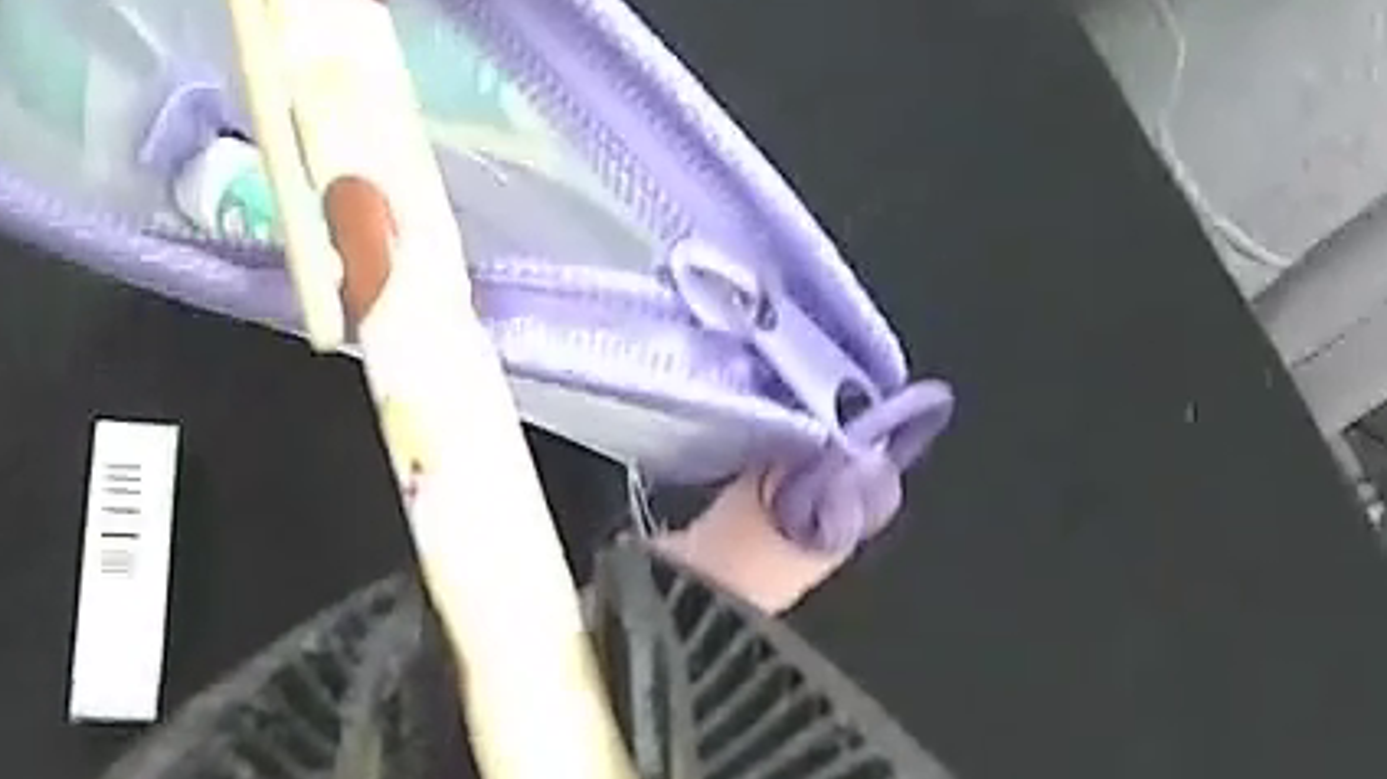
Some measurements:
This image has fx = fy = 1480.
1. Say the white eraser is blown rightward. Does it drift toward the edge or the middle of the image?
a. the edge
b. the middle
b
2. If we cropped this photo down to only its right half, would the white eraser still be in it?
a. yes
b. no
b
